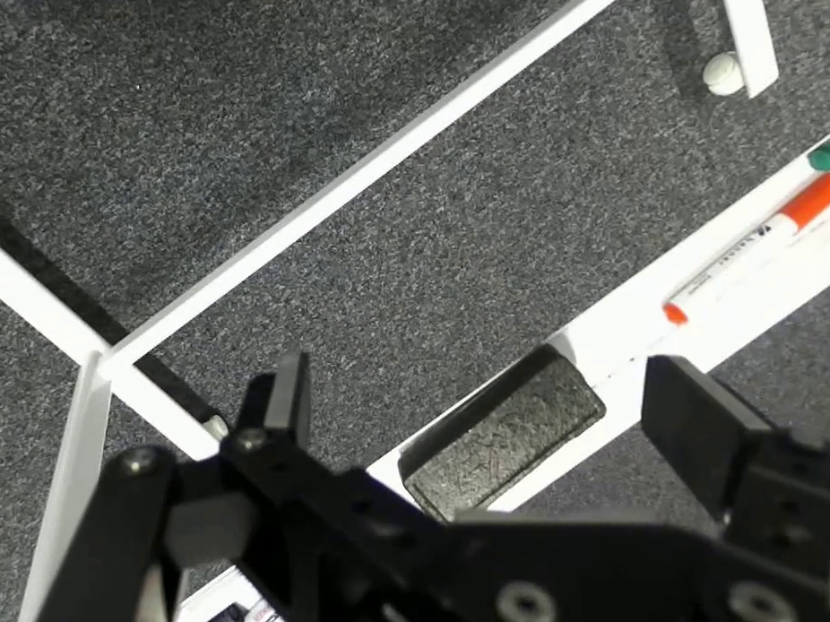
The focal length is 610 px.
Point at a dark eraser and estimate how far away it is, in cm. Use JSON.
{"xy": [505, 439], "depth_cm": 37.0}
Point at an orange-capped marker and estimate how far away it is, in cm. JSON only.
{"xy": [756, 250], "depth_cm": 39.5}
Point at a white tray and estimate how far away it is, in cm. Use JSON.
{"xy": [618, 348], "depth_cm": 41.2}
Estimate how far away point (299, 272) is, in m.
1.19
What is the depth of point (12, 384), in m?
1.13
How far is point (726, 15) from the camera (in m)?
1.20
